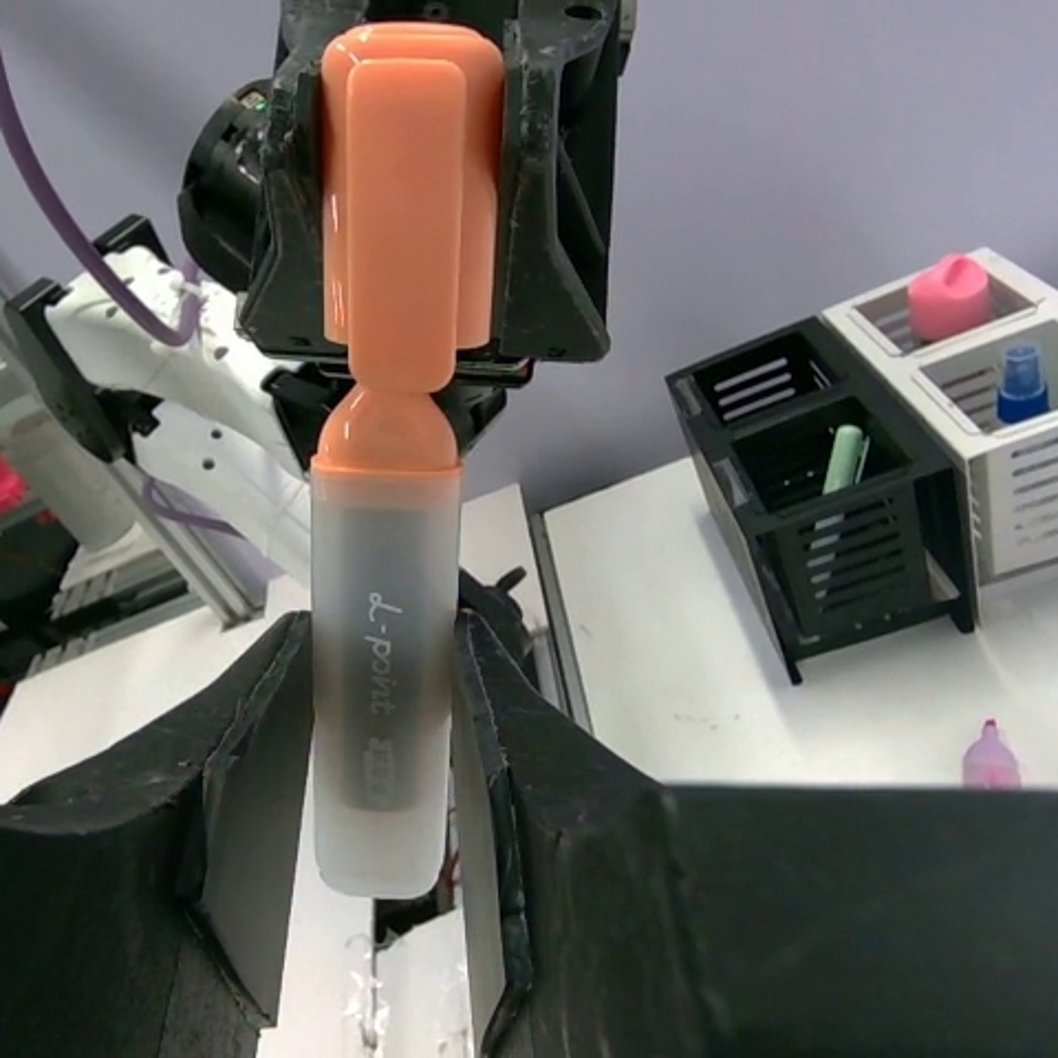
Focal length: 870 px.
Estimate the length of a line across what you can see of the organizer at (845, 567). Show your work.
True span: about 21.0 cm
Opposite edges: (773, 335), (892, 632)
Span in pixels = sqrt((892 - 773)^2 + (632 - 335)^2) = 320 px
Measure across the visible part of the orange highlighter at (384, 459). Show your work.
True span: about 2.2 cm
Opposite edges: (316, 458), (459, 462)
Span in pixels = sqrt((459 - 316)^2 + (462 - 458)^2) = 143 px
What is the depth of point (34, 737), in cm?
86.2
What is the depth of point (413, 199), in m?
0.11
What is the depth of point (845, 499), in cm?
45.1
